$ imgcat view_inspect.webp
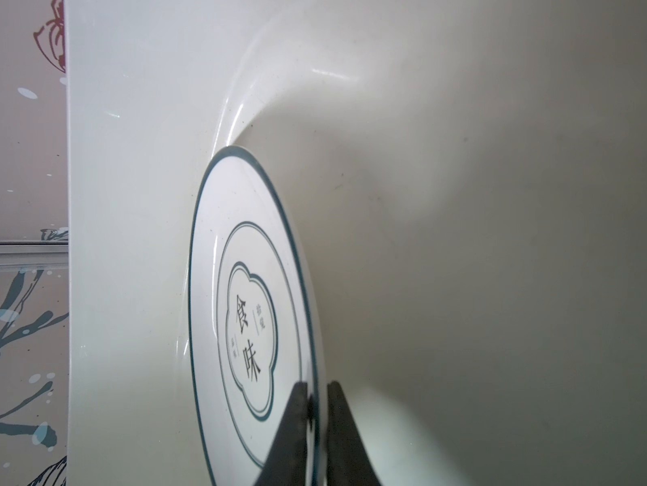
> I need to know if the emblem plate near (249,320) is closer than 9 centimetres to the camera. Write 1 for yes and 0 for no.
0
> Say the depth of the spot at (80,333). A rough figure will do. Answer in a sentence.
The estimated depth of the spot at (80,333) from the camera is 21 centimetres.
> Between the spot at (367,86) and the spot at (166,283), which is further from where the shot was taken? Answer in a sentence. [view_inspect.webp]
Out of the spot at (166,283) and the spot at (367,86), the one further from the camera is the spot at (166,283).
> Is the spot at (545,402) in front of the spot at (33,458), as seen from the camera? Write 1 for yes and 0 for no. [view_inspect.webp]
1
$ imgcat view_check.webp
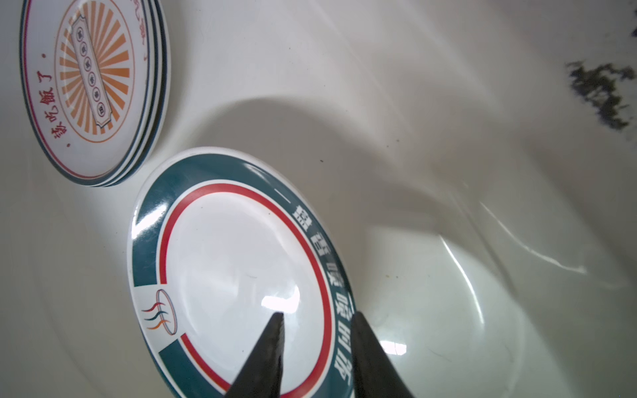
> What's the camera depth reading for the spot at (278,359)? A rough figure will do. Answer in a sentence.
The spot at (278,359) has a depth from the camera of 8 centimetres.
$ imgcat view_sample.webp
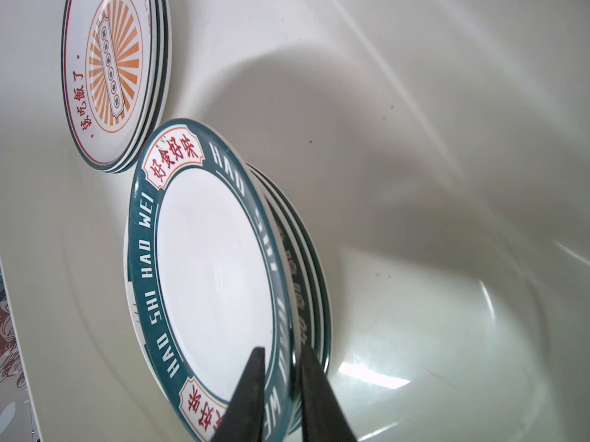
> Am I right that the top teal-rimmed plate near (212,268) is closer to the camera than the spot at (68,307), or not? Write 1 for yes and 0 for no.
1
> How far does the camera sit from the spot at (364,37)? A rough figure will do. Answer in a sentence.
The estimated depth of the spot at (364,37) from the camera is 11 centimetres.
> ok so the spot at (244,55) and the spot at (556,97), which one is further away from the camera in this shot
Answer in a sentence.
Out of the spot at (244,55) and the spot at (556,97), the one further from the camera is the spot at (244,55).
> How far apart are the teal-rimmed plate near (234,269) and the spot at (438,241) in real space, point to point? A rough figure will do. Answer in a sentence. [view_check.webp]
The spot at (438,241) lies at a distance from the teal-rimmed plate near (234,269) of about 13 centimetres.
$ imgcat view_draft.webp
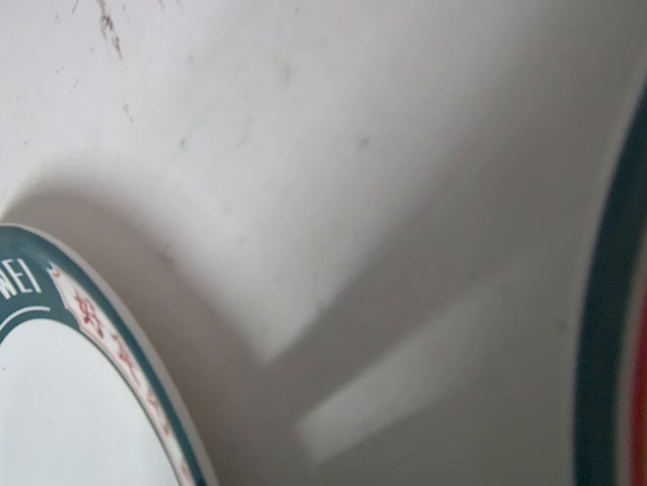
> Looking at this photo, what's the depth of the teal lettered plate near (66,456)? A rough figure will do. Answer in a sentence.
The teal lettered plate near (66,456) lies at roughly 14 centimetres from the camera.
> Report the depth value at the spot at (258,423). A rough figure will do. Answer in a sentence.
Measured from the camera, the spot at (258,423) is 10 centimetres away.
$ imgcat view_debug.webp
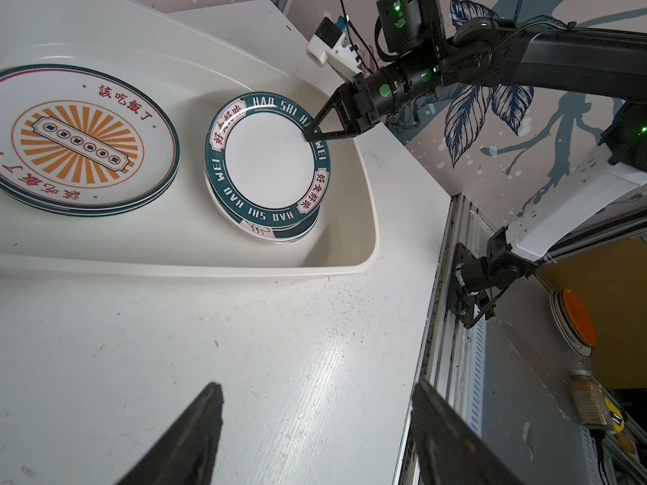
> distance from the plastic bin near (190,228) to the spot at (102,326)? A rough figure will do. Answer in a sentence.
The vector from the plastic bin near (190,228) to the spot at (102,326) has a length of 13 centimetres.
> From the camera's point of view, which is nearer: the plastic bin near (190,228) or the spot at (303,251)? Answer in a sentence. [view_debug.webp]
Looking at the plastic bin near (190,228) and the spot at (303,251), the camera sits closer to the plastic bin near (190,228).
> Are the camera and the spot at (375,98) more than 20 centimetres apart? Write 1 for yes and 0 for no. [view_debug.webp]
1
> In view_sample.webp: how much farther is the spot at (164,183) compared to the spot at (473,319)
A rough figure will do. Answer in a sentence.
The front-to-back separation from the spot at (473,319) back to the spot at (164,183) is 6 centimetres.
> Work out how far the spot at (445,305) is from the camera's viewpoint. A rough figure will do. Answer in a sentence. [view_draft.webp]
From the lens, the spot at (445,305) is about 8 centimetres away.
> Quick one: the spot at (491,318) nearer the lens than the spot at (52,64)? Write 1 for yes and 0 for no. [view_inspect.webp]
1
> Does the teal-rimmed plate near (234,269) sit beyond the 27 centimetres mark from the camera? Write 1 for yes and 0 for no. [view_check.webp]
0
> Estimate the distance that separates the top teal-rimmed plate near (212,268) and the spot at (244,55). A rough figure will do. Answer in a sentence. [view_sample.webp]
The direct distance between the top teal-rimmed plate near (212,268) and the spot at (244,55) works out to 13 centimetres.
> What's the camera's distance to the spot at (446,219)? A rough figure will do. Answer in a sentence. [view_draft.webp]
The estimated depth of the spot at (446,219) from the camera is 8 centimetres.
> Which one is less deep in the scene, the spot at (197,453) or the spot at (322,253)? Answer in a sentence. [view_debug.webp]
The nearer to the camera, of the spot at (197,453) and the spot at (322,253), is the spot at (197,453).
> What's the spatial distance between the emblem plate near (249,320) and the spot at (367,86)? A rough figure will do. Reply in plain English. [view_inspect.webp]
Straight-line distance, the emblem plate near (249,320) to the spot at (367,86): 12 centimetres.
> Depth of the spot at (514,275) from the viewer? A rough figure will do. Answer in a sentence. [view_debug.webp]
From where the picture was taken, the spot at (514,275) is about 53 centimetres away.
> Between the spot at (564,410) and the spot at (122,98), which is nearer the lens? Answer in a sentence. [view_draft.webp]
Out of the spot at (122,98) and the spot at (564,410), closest to the camera is the spot at (564,410).
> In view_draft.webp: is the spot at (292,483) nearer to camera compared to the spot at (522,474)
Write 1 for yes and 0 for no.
0
